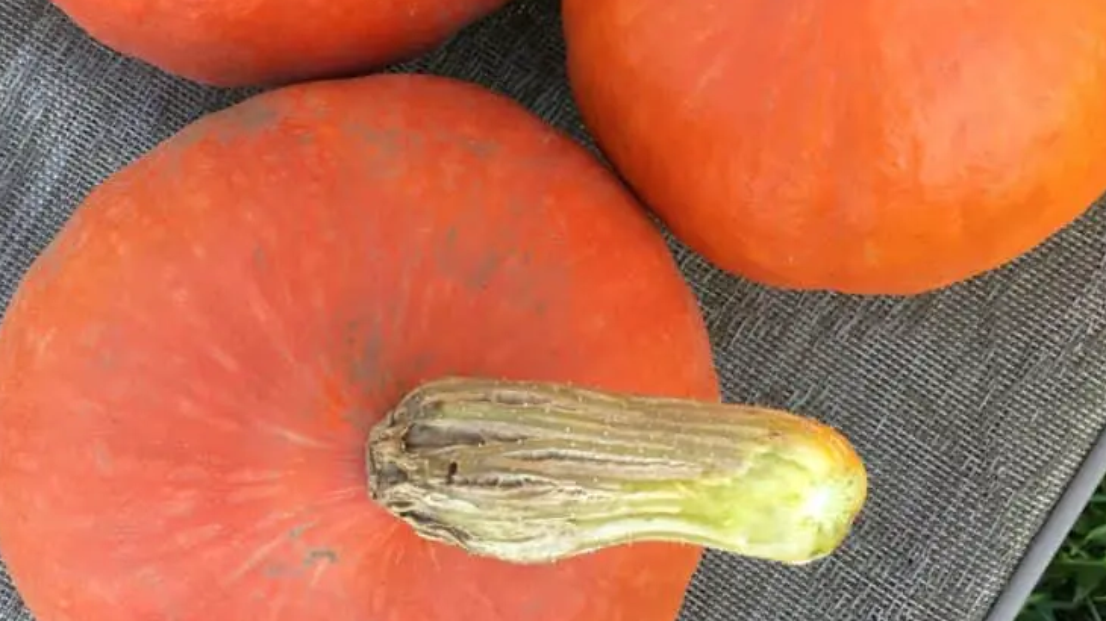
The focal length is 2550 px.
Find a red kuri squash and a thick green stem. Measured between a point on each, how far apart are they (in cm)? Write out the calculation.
Red kuri squash: at (368, 432), depth ~ 67.2 cm
Thick green stem: at (609, 471), depth ~ 58.2 cm
Gap in the image plane ~ 6.1 cm
Depth gap = 67.2 - 58.2 = 9.0 cm
Total distance = sqrt(gap in the image plane**2 + depth gap**2) = sqrt(6.1**2 + 9.0**2) = 10.9 cm
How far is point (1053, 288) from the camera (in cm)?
81.2
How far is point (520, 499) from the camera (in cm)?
58.7
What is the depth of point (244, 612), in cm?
67.6
